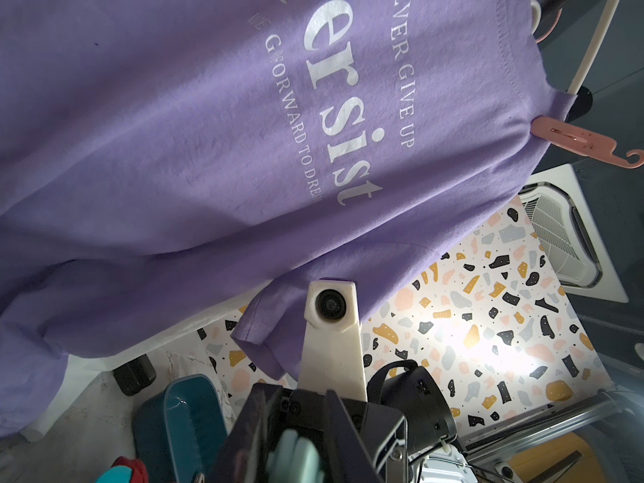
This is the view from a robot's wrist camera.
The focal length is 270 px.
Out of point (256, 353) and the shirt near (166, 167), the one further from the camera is point (256, 353).
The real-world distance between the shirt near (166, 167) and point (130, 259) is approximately 126 mm.
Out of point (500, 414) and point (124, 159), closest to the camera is point (124, 159).
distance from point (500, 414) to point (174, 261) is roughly 924 mm
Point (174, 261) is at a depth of 265 mm.
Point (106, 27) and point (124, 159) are 69 mm apart.
